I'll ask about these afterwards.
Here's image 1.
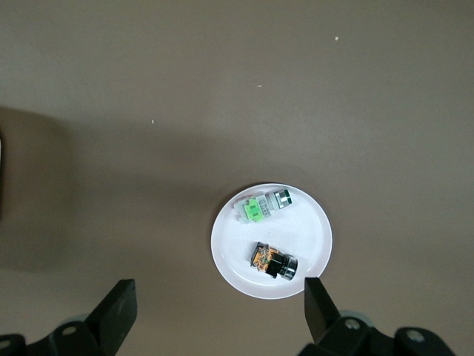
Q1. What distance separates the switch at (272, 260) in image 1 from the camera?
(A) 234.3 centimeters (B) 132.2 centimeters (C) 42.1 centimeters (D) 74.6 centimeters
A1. (C) 42.1 centimeters

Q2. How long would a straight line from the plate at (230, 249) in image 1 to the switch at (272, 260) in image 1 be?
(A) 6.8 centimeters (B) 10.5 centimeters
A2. (A) 6.8 centimeters

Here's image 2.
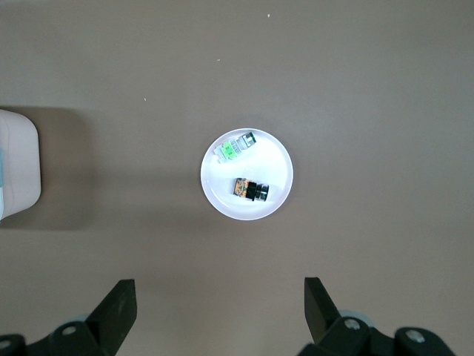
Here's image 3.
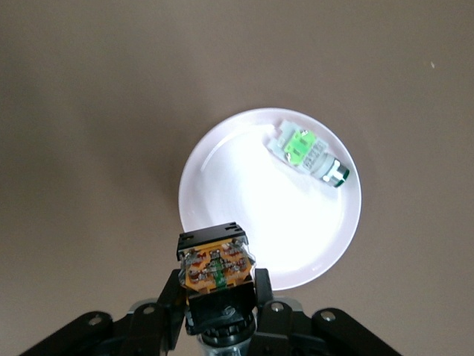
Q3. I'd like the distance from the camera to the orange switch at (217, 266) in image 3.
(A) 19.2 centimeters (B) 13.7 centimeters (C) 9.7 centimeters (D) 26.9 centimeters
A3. (B) 13.7 centimeters

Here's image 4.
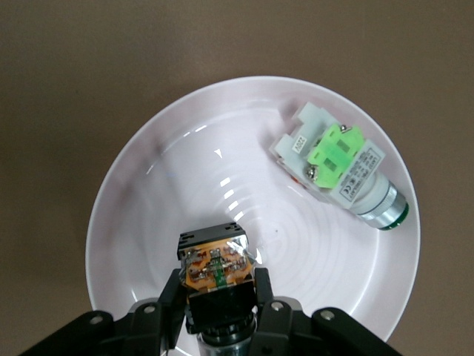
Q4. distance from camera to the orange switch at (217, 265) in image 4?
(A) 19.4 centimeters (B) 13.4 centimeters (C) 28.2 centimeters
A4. (B) 13.4 centimeters

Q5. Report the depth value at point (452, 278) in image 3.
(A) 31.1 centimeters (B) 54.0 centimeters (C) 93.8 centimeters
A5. (A) 31.1 centimeters

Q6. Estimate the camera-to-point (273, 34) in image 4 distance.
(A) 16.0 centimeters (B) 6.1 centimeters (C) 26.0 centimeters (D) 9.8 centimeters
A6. (A) 16.0 centimeters

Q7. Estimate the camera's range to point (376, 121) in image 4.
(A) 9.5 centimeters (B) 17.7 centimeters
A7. (B) 17.7 centimeters

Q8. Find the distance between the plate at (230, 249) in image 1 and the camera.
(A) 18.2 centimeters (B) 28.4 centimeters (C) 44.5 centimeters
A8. (C) 44.5 centimeters

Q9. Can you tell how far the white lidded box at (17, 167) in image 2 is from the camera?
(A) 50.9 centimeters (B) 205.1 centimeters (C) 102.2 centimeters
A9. (A) 50.9 centimeters

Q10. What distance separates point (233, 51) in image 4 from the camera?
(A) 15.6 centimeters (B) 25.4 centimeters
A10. (A) 15.6 centimeters

